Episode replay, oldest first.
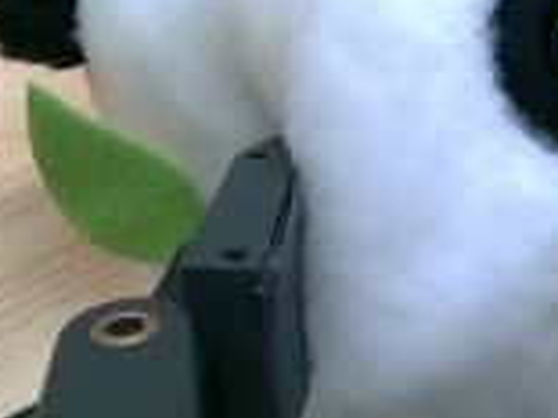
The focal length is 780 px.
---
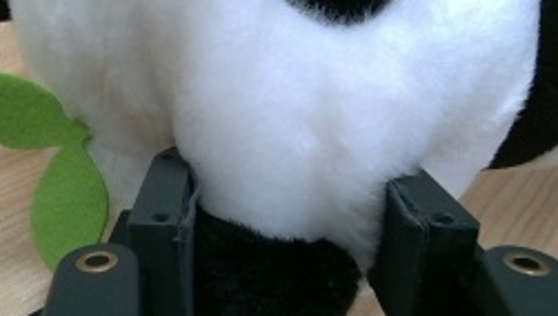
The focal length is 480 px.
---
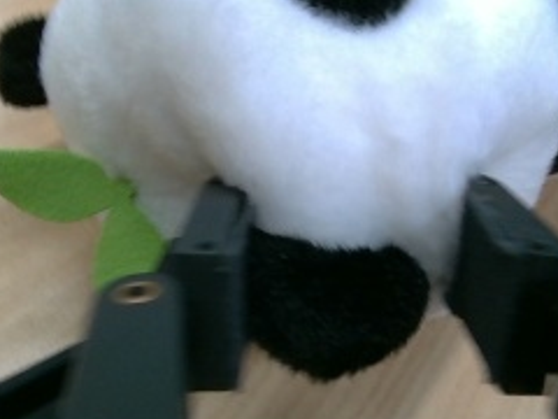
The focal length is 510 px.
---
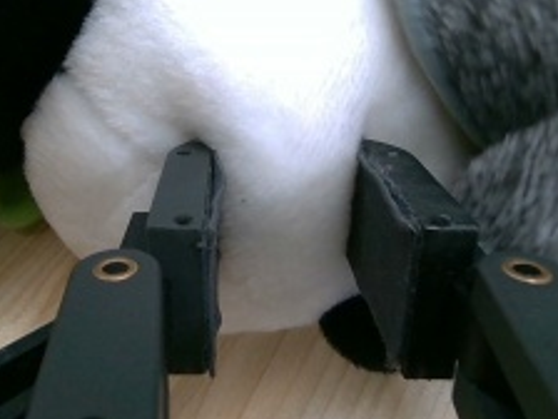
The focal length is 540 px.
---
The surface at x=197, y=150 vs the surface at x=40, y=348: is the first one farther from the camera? yes
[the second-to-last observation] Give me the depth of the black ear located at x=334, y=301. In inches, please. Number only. 4.0
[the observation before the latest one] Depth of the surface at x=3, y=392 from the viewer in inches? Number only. 2.6
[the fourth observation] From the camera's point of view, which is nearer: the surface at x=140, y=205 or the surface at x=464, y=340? surface at x=464, y=340
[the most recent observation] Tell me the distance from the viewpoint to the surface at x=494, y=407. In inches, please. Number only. 2.9
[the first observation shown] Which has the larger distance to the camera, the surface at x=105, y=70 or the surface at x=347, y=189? surface at x=105, y=70
